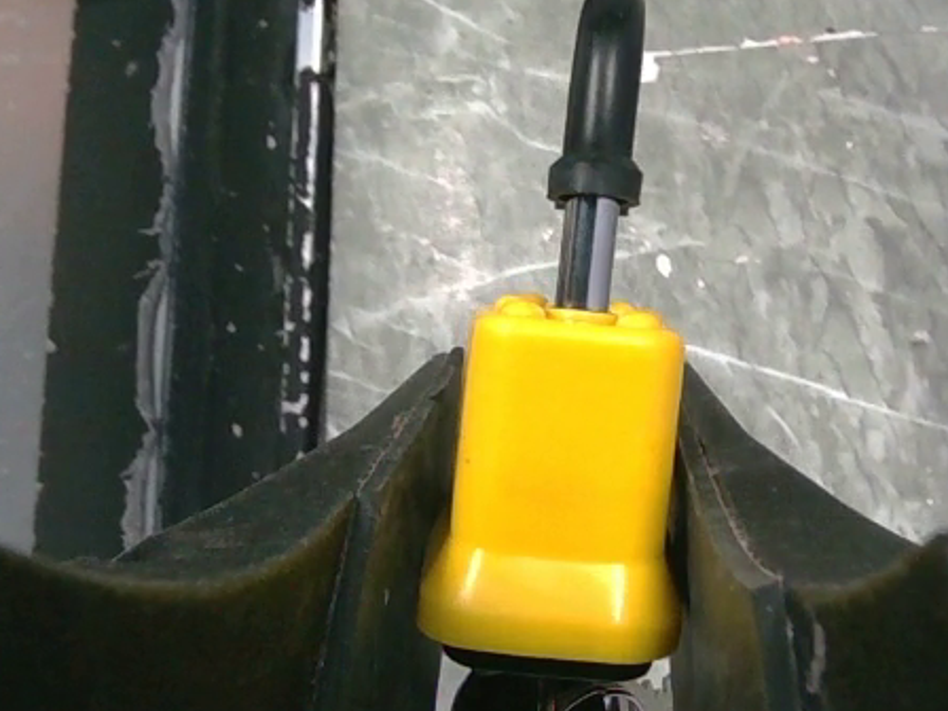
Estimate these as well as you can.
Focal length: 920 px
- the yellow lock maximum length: 35 millimeters
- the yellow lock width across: 22 millimeters
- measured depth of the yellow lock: 92 millimeters
